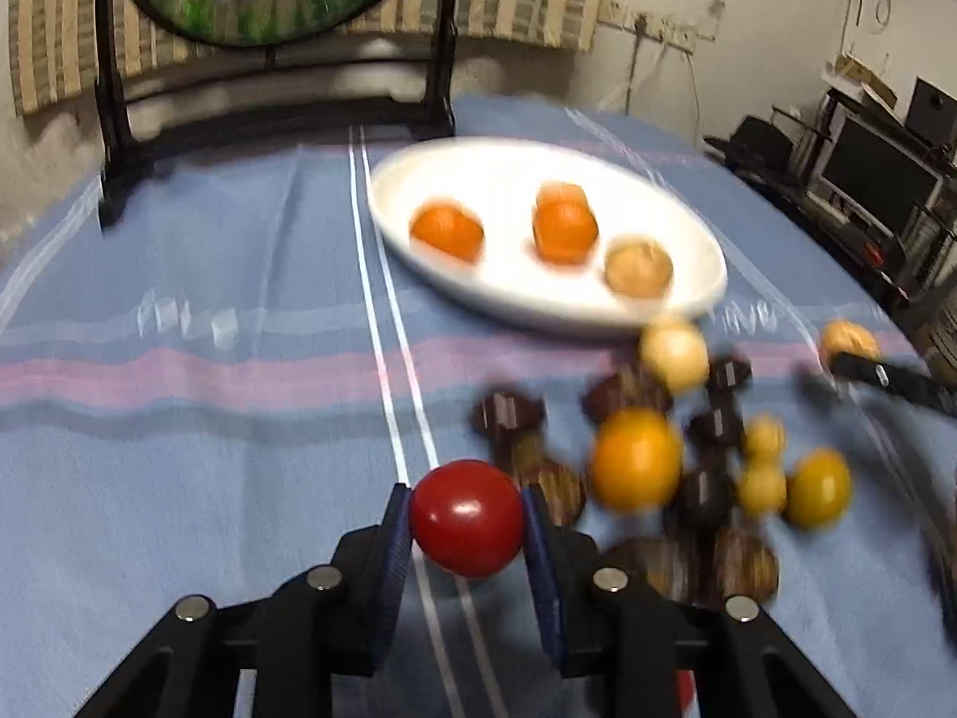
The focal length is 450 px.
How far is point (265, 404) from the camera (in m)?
0.182
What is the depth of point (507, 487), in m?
0.111
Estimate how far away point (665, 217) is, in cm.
32.5
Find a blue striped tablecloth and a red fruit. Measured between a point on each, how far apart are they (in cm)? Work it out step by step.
Blue striped tablecloth: pixel (177, 429), depth ≈ 16.4 cm
Red fruit: pixel (467, 518), depth ≈ 10.2 cm
Gap across the image ≈ 12.7 cm
Depth gap = 16.4 - 10.2 = 6.2 cm
Straight-line distance = √(gap across the image² + depth gap²) = √(12.7² + 6.2²) = 14.1 cm
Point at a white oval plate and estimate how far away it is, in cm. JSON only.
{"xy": [451, 162], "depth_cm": 33.9}
